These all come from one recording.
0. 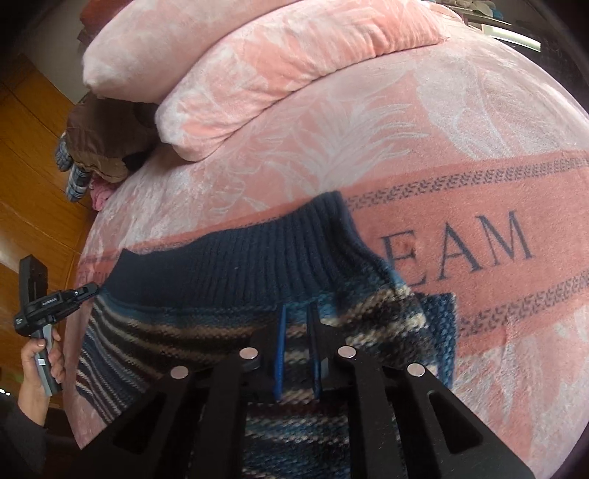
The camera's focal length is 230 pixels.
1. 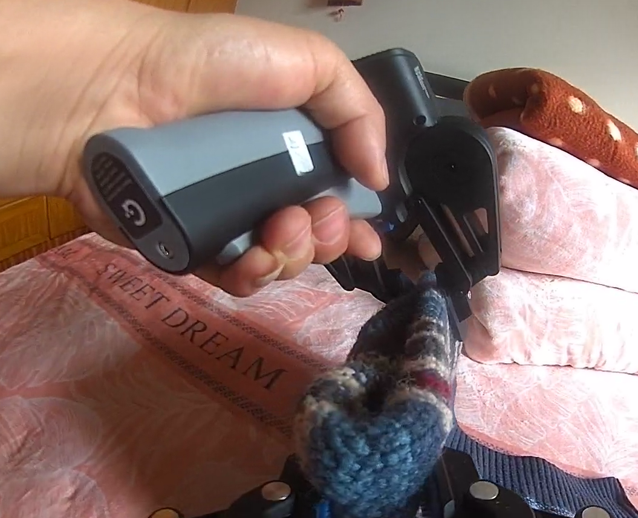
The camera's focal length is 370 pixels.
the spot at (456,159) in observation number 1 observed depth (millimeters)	174
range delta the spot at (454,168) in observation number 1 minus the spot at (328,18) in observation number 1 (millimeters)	-1620
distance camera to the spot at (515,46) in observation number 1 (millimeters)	1374
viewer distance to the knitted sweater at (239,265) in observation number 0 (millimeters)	182
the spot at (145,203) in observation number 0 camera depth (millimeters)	389
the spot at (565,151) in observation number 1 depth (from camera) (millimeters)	478
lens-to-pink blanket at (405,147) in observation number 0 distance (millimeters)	177
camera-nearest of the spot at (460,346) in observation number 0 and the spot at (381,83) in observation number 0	spot at (460,346) in observation number 0
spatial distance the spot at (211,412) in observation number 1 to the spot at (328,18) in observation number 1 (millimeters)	2114
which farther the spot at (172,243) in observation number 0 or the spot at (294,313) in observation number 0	spot at (172,243) in observation number 0
